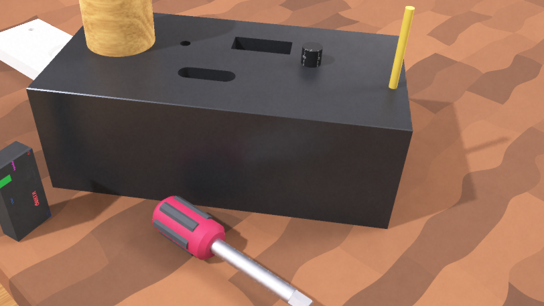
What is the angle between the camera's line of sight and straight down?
52 degrees

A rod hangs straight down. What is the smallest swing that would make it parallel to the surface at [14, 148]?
90 degrees

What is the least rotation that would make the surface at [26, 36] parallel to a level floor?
0 degrees

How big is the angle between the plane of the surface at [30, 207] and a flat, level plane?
90 degrees

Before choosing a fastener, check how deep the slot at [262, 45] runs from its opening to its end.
0.01 m

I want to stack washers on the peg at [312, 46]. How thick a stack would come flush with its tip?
0.01 m

